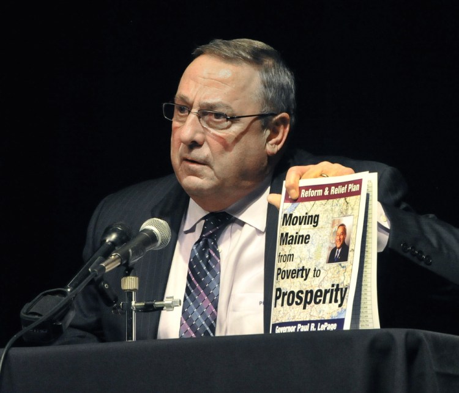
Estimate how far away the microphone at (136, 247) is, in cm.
586.9
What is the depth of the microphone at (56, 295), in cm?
572.4
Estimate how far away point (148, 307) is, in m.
5.856
